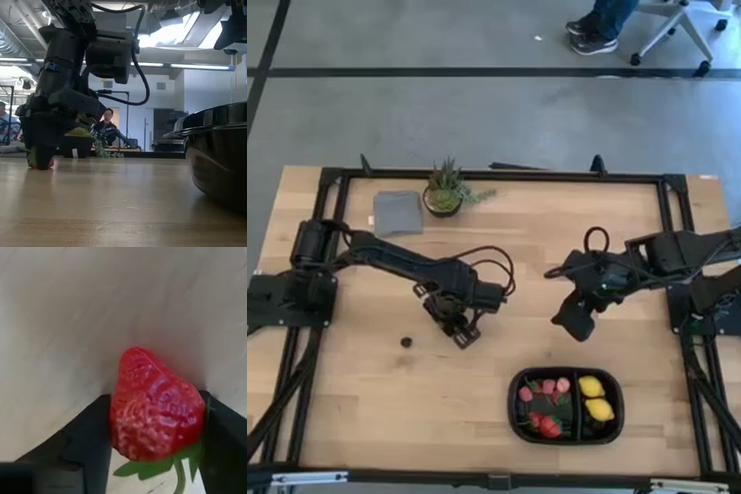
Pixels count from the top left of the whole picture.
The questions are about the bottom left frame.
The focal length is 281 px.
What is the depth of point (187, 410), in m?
0.08
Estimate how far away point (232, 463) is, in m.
0.07
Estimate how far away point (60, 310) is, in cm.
8.3
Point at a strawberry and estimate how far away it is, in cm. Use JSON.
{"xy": [154, 406], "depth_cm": 7.9}
